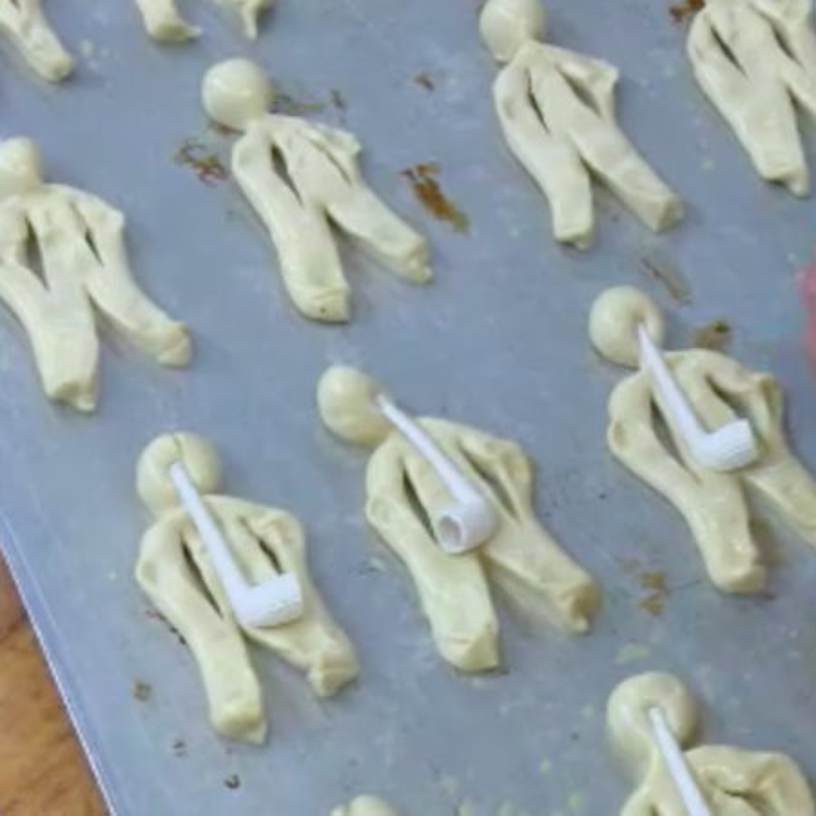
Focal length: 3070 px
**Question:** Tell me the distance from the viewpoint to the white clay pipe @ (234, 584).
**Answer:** roughly 156.9 cm

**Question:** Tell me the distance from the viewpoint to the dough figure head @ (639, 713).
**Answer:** roughly 154.6 cm

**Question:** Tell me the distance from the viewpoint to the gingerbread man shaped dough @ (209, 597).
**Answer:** roughly 158.6 cm

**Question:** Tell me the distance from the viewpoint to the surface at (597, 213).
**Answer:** roughly 174.8 cm

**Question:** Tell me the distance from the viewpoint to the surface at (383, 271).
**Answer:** roughly 171.9 cm

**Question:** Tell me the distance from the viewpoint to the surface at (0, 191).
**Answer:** roughly 172.4 cm

